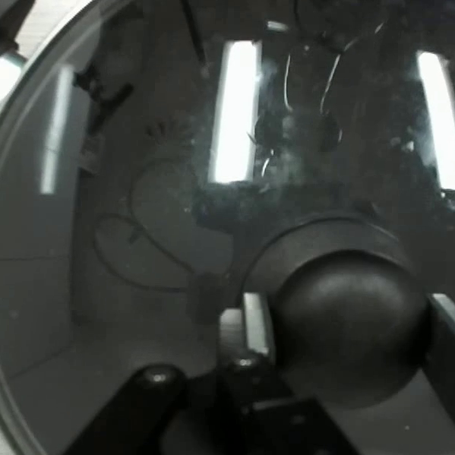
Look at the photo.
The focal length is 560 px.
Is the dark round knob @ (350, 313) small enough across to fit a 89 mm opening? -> yes
